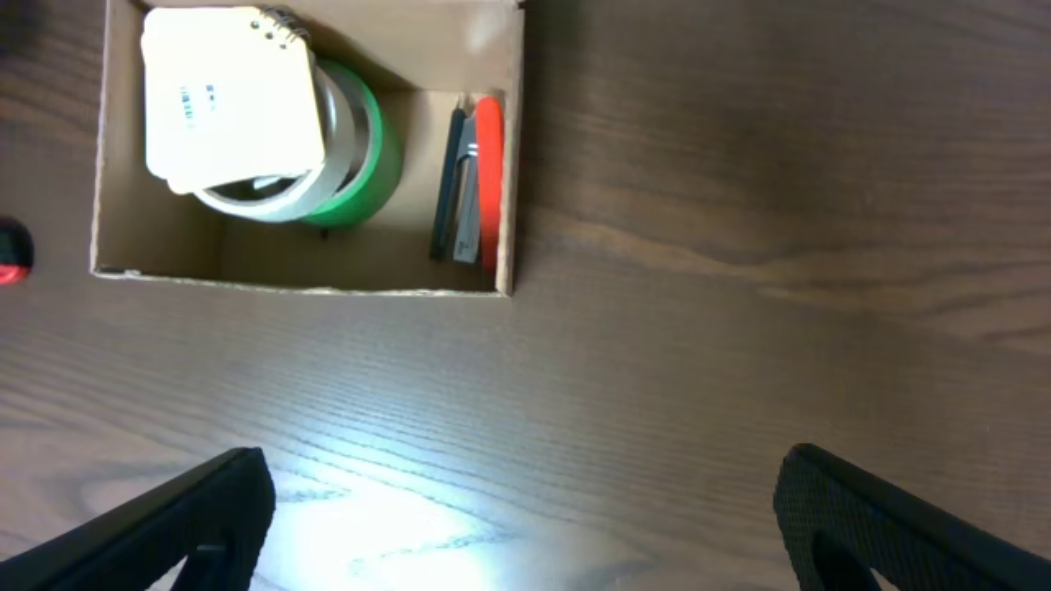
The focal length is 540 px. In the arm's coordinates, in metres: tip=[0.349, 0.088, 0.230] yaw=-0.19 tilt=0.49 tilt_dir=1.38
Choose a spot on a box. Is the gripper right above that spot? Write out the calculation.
Box: at (432, 50)
Going straight down, the gripper lands at: (522, 373)
Gap right in the picture: about -0.050 m
Gap up in the picture: about 0.179 m
Picture right, in the arm's axes = (cos(yaw), sin(yaw)) = (cos(-0.19), sin(-0.19)) = (0.982, -0.189)
Picture up, in the arm's axes = (-sin(yaw), cos(yaw)) = (0.189, 0.982)
Move = gap right * picture right + gap up * picture up = -0.050 * (0.982, -0.189) + 0.179 * (0.189, 0.982) = (-0.015, 0.185) m
Target = tip + move = (0.349, 0.088) + (-0.015, 0.185) = (0.334, 0.273) m
Length of the move = sqrt((-0.015)^2 + 0.185^2) = 0.186 m
Lined up (within 0.02 m)? 0.186 >= 0.02, so no
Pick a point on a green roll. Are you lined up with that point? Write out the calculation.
Green roll: at (363, 196)
Going straight down, the gripper lands at: (522, 373)
Gap right in the picture: about -0.090 m
Gap up in the picture: about 0.103 m
Picture right, in the arm's axes = (cos(yaw), sin(yaw)) = (cos(-0.19), sin(-0.19)) = (0.982, -0.189)
Picture up, in the arm's axes = (-sin(yaw), cos(yaw)) = (0.189, 0.982)
Move = gap right * picture right + gap up * picture up = -0.090 * (0.982, -0.189) + 0.103 * (0.189, 0.982) = (-0.069, 0.118) m
Target = tip + move = (0.349, 0.088) + (-0.069, 0.118) = (0.280, 0.206) m
Length of the move = sqrt((-0.069)^2 + 0.118^2) = 0.137 m
Lined up (within 0.02 m)? 0.137 >= 0.02, so no
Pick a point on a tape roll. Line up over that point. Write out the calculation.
Tape roll: at (289, 206)
Going straight down, the gripper lands at: (522, 373)
Gap right in the picture: about -0.118 m
Gap up in the picture: about 0.089 m
Picture right, in the arm's axes = (cos(yaw), sin(yaw)) = (cos(-0.19), sin(-0.19)) = (0.982, -0.189)
Picture up, in the arm's axes = (-sin(yaw), cos(yaw)) = (0.189, 0.982)
Move = gap right * picture right + gap up * picture up = -0.118 * (0.982, -0.189) + 0.089 * (0.189, 0.982) = (-0.099, 0.110) m
Target = tip + move = (0.349, 0.088) + (-0.099, 0.110) = (0.250, 0.198) m
Length of the move = sqrt((-0.099)^2 + 0.110^2) = 0.148 m
Lined up already (within 0.02 m)? 0.148 >= 0.02, so no
